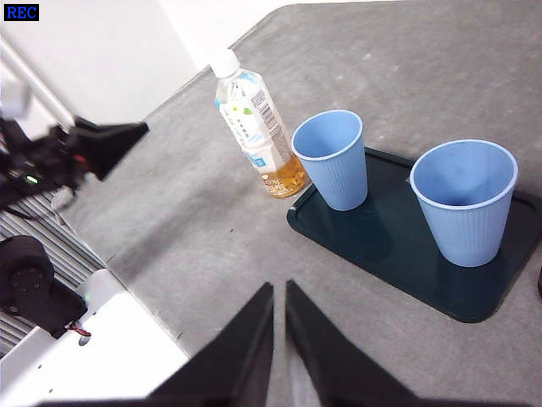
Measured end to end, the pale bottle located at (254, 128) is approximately 209 millimeters.
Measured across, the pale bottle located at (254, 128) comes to 66 millimeters.
